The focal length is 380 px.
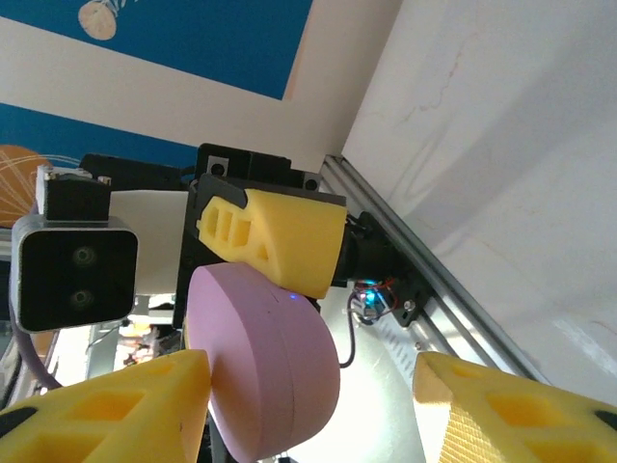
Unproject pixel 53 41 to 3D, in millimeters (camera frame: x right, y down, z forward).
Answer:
(-376, -281, 557)

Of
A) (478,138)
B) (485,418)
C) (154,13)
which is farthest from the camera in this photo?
(154,13)

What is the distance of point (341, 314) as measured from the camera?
0.644m

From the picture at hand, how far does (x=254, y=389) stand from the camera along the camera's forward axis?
0.083m

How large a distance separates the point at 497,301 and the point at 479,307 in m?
0.024

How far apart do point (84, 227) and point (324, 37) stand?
62.5cm

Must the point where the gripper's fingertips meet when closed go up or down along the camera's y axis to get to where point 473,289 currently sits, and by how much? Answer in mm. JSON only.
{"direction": "down", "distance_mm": 29}

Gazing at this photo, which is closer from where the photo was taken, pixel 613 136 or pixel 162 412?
pixel 162 412

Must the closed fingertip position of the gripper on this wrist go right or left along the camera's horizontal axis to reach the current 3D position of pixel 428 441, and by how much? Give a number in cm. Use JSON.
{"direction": "right", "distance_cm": 2.6}

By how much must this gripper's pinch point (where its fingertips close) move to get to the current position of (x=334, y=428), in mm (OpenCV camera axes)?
(44, 291, 526)

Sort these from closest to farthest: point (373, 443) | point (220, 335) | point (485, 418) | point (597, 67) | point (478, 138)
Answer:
point (485, 418)
point (220, 335)
point (597, 67)
point (478, 138)
point (373, 443)

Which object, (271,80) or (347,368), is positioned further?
(271,80)

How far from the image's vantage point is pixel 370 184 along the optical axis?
619 millimetres

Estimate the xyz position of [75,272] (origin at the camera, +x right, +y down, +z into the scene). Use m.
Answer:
(-0.088, 0.016, 0.143)

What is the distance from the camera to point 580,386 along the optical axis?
0.983 feet

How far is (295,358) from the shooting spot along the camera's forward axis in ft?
0.284

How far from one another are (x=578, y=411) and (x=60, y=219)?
0.549 ft

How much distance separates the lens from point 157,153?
68.6 cm

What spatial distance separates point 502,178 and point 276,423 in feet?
1.268

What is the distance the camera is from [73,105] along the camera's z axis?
60.7 cm

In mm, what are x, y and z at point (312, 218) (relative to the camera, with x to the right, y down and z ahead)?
(2, -4, 115)

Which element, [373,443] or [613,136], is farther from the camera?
[373,443]

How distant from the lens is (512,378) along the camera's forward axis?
74 mm

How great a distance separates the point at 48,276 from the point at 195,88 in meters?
0.577

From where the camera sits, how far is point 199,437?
8.6cm

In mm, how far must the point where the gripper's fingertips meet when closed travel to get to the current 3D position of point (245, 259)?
40

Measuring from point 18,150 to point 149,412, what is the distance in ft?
2.413
